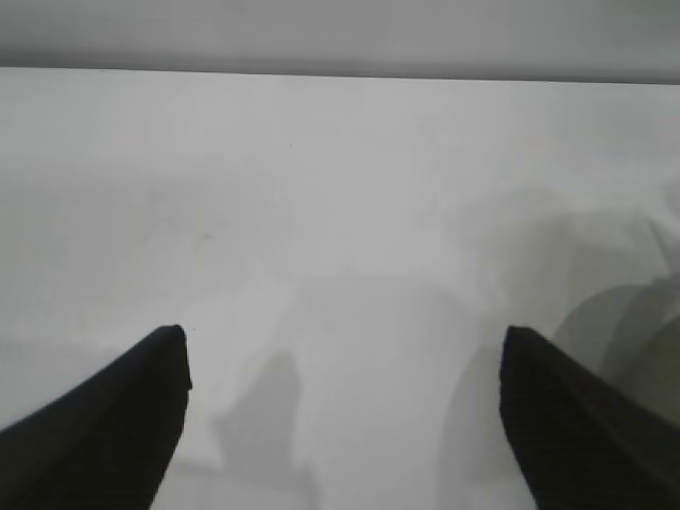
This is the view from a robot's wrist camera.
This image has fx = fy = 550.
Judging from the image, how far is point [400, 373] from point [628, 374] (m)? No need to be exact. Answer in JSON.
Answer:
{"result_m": 0.16}
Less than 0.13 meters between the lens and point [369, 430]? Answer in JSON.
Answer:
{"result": false}
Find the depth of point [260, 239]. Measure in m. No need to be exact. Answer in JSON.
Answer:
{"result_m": 0.28}
